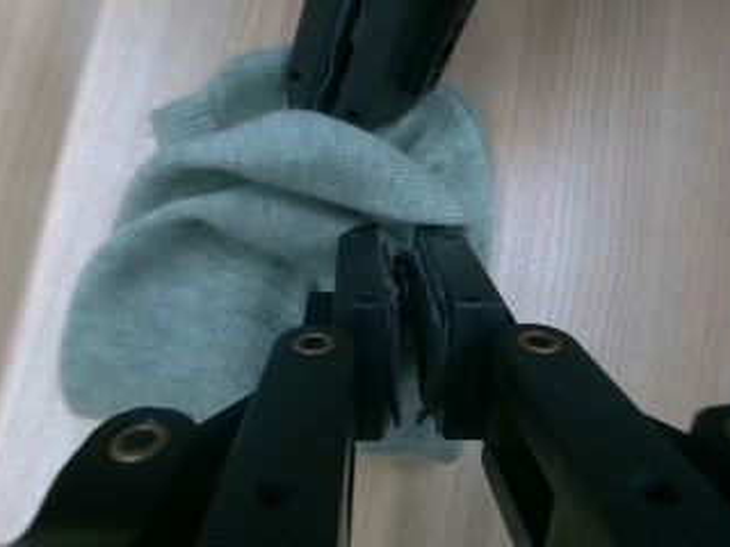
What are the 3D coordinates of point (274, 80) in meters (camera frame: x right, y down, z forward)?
(-0.021, -0.045, 0.115)

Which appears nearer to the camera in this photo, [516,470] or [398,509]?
[516,470]

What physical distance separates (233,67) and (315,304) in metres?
0.062

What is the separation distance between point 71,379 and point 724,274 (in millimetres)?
153

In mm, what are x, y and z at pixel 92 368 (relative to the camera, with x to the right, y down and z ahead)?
(-54, 19, 97)

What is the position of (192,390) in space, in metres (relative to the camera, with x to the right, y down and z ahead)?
(-0.034, 0.023, 0.096)

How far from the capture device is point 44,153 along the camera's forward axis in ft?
0.401

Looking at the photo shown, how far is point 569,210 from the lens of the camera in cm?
12.6

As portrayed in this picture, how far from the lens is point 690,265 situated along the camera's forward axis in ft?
0.410

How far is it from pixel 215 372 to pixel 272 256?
0.025 m

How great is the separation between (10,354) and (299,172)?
8.5 centimetres

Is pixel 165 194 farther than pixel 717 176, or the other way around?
pixel 717 176

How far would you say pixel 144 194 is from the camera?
0.100 metres

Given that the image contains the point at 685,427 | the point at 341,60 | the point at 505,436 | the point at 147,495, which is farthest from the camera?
the point at 685,427

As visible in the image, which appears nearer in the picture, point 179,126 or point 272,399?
point 272,399

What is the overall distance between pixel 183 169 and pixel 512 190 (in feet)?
0.257

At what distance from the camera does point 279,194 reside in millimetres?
94

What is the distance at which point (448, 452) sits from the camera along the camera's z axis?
0.113 metres

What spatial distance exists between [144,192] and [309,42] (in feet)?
0.146

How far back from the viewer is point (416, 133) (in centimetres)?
11.9

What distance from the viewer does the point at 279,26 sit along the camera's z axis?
12.9 centimetres

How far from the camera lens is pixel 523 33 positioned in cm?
13.2

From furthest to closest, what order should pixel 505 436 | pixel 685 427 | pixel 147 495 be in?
pixel 685 427 > pixel 505 436 > pixel 147 495
